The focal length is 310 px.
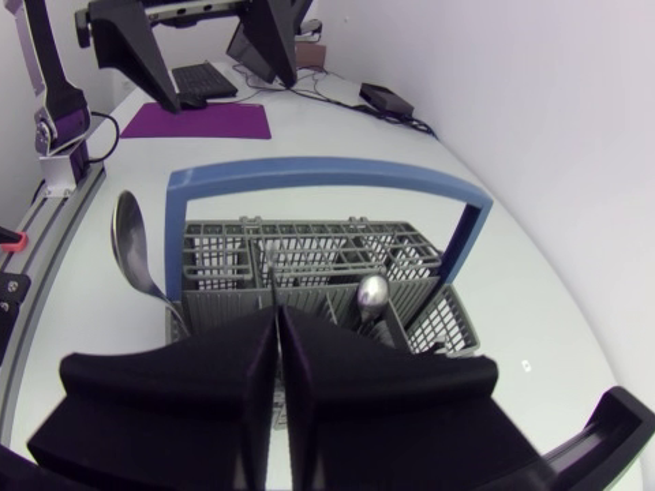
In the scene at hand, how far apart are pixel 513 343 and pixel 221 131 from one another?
2.305ft

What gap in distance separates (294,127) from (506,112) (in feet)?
1.86

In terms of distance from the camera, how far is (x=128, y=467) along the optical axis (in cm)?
2.7

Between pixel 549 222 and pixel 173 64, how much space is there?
2.76m

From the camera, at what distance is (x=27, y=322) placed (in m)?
0.21

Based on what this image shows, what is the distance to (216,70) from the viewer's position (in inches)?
38.63

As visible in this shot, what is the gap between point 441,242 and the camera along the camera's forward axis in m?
0.51

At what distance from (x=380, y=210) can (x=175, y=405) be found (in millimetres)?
519

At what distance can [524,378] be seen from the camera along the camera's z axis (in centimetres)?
33.5

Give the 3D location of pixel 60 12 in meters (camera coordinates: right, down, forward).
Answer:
(-1.536, -1.406, 0.907)

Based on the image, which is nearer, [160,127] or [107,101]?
[160,127]

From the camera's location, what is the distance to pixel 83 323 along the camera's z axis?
251 mm

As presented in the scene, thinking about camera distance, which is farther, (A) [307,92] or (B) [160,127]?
(A) [307,92]

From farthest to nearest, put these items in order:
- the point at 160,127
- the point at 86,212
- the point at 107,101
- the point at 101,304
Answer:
the point at 107,101 > the point at 160,127 > the point at 86,212 > the point at 101,304

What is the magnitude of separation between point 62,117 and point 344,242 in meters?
0.40

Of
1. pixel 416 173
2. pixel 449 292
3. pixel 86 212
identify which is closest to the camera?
pixel 416 173

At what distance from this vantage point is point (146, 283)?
0.16 metres

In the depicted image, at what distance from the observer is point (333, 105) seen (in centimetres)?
95.8

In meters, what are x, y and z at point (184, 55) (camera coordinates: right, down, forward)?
(-1.148, -1.605, 2.040)

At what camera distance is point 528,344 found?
382mm

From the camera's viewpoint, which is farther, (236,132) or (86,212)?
(236,132)

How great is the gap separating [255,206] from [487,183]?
0.64m

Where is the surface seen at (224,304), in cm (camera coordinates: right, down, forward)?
(-6.5, 3.9, 18.9)
